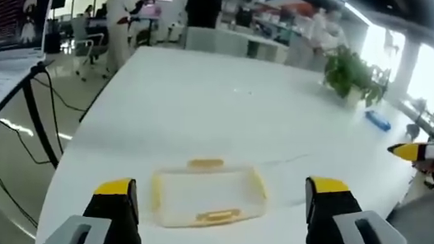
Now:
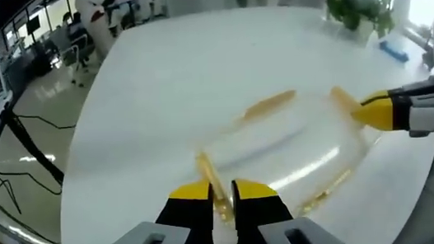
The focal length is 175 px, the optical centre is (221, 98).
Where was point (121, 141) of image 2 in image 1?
[127, 135]
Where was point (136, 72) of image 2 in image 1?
[148, 88]
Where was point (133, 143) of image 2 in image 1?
[136, 140]
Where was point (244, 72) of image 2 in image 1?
[236, 113]
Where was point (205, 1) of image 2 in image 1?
[219, 42]
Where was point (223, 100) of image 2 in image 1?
[215, 130]
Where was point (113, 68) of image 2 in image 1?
[128, 76]
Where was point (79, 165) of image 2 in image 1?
[83, 141]
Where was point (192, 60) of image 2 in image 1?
[197, 93]
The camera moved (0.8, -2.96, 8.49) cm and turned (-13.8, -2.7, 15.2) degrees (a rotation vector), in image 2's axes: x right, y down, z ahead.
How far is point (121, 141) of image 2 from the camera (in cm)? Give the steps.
Match in image 1: (127, 135)
Lens distortion: too large to triangulate
Estimated depth ≈ 26.2 cm
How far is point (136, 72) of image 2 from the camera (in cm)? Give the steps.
Match in image 1: (148, 88)
Lens distortion: too large to triangulate
Estimated depth ≈ 44.3 cm
